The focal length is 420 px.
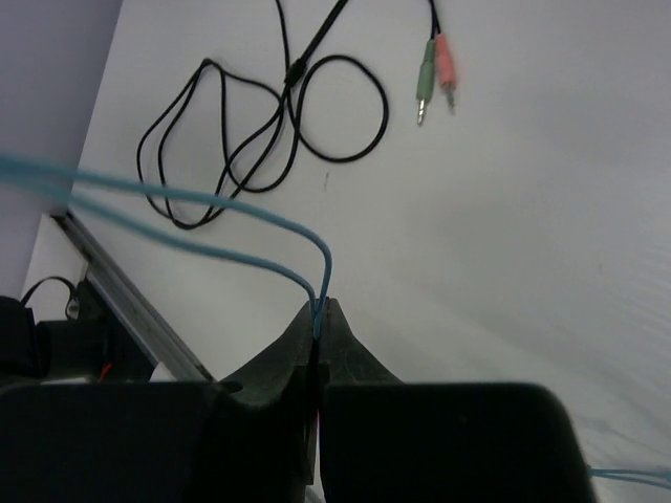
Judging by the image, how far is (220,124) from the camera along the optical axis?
1.180ft

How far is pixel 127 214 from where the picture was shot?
17.79 inches

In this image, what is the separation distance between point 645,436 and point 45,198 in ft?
2.39

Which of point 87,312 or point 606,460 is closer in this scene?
point 606,460

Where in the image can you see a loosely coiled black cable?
[297,75]

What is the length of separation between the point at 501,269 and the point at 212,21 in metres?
0.35

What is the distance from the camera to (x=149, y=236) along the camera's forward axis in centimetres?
41.5

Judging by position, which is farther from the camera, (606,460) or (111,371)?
(111,371)

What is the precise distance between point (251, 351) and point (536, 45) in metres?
0.27

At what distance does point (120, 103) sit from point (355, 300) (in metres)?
0.41

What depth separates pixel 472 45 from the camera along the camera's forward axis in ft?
0.73

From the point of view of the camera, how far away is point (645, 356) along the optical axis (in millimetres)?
165

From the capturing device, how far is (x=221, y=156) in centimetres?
35.5

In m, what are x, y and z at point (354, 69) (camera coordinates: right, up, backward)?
(0.011, 0.122, -0.271)

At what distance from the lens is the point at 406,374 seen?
232 millimetres

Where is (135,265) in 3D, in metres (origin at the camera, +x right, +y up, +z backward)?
(-0.214, -0.011, -0.438)

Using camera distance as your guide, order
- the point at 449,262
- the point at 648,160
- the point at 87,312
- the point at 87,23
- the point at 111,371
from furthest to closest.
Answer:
the point at 87,23, the point at 87,312, the point at 111,371, the point at 449,262, the point at 648,160

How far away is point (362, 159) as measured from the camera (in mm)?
262
